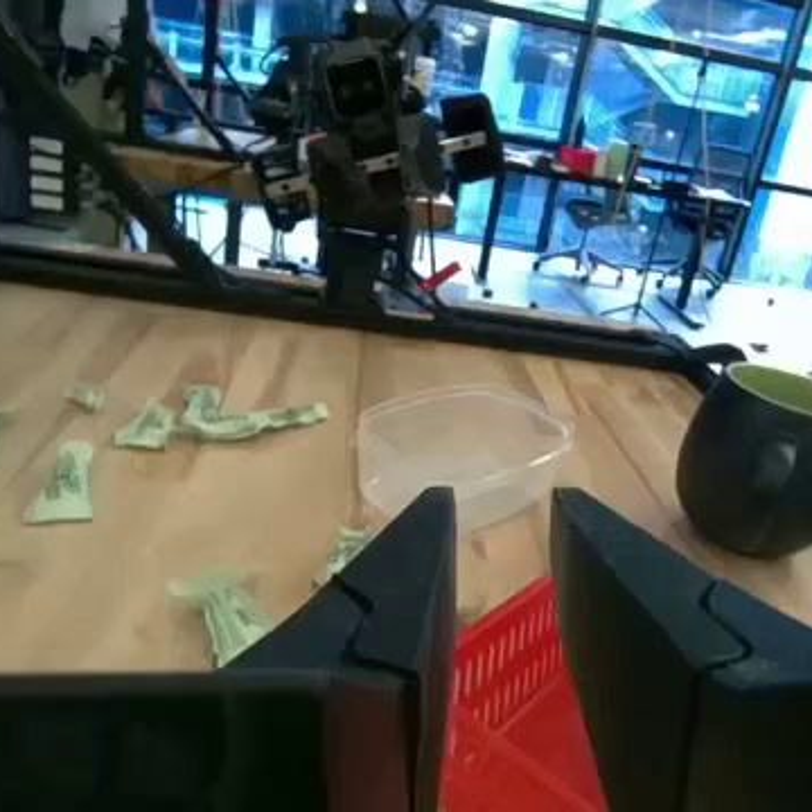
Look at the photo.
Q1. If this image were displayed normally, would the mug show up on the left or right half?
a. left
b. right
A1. b. right

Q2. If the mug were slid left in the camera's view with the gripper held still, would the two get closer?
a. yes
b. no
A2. a. yes

